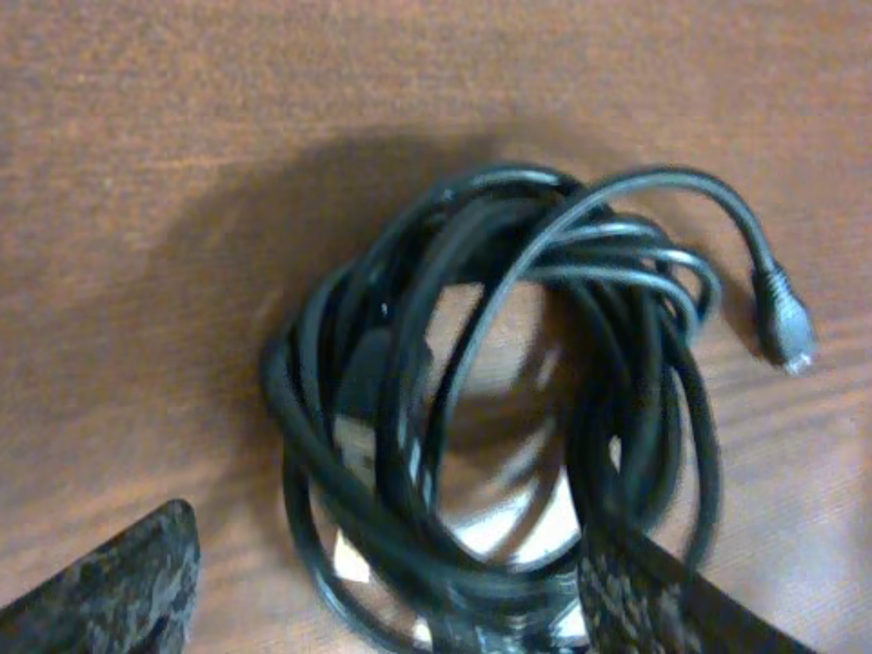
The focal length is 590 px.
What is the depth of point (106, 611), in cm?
6.3
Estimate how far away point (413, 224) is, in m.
0.132
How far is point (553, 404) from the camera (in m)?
0.172
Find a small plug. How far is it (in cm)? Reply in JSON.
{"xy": [789, 344], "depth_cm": 19.9}
